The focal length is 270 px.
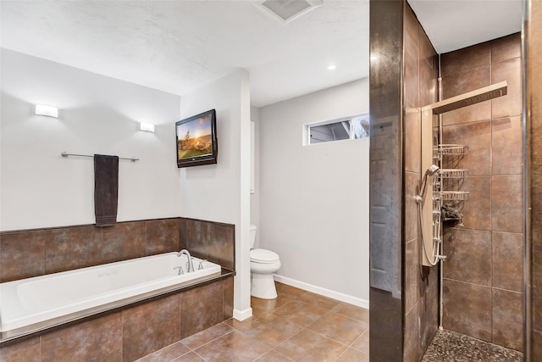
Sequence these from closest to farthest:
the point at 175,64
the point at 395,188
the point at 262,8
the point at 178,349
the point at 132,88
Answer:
the point at 395,188 < the point at 262,8 < the point at 178,349 < the point at 175,64 < the point at 132,88

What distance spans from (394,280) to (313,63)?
2.10 m

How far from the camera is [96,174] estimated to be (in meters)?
2.92

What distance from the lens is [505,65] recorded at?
1.85 metres

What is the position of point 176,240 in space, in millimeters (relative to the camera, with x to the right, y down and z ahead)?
(-1244, 781, 3613)

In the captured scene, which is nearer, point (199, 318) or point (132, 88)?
point (199, 318)

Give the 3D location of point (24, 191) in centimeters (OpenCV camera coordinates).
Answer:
(-225, 9, 251)

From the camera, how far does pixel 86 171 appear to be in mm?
2900

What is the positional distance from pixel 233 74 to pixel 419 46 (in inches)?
72.1

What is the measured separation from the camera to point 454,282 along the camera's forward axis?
2.02 meters

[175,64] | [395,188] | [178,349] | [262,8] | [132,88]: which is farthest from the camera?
[132,88]

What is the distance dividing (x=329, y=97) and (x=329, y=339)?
260 cm

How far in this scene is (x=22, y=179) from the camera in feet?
8.23

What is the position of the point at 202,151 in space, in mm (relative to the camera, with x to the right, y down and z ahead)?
(-784, -341, 3154)

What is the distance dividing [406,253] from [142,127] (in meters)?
3.09

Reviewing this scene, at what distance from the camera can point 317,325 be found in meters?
2.64

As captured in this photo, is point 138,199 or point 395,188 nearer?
point 395,188

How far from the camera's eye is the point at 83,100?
9.46 feet

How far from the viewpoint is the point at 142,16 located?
1.96 metres

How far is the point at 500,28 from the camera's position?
1.77m

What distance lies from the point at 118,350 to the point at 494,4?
335 centimetres

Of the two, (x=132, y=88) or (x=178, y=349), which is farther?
(x=132, y=88)

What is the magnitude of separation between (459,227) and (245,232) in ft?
6.11
